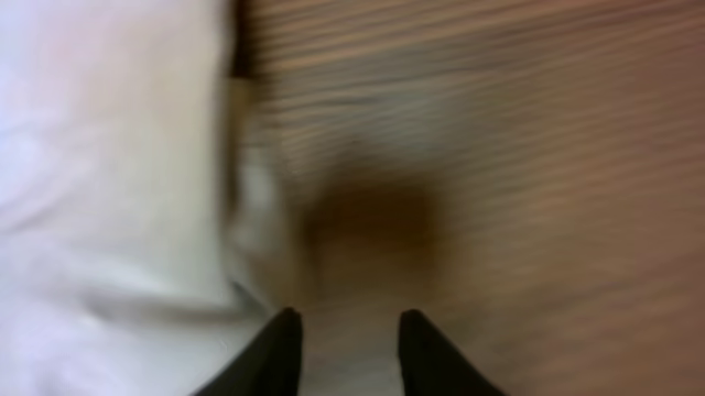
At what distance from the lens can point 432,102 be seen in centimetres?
12.5

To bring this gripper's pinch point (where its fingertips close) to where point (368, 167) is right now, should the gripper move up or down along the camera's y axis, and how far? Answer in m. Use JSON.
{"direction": "up", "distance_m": 0.045}

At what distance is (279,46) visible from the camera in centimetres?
12.9

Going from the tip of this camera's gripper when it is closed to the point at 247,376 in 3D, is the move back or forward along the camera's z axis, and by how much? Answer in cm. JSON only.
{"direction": "back", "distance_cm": 3.6}

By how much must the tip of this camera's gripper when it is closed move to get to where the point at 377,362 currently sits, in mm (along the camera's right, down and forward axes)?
(10, 26, 36)

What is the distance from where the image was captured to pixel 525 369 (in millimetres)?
127

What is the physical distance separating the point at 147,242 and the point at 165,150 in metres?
0.036

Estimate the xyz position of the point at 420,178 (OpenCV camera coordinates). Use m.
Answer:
(0.025, -0.006, 0.127)

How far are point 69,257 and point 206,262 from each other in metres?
0.056

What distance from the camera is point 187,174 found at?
133 millimetres

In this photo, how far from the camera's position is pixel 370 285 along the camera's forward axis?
5.11 inches

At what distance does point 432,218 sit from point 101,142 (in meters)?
0.128

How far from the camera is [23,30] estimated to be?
136mm

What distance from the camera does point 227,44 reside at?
0.130m

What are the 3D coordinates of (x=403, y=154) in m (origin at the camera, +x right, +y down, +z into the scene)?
(0.019, -0.015, 0.127)

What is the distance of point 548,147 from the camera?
0.403ft

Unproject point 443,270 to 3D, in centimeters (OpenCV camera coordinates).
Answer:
(3.4, 2.6, 12.7)

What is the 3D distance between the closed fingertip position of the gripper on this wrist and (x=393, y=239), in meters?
0.042

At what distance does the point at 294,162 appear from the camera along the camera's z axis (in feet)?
0.427

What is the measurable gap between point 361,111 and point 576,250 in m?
0.089

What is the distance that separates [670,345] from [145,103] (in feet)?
0.677

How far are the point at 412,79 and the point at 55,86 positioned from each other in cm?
13.6
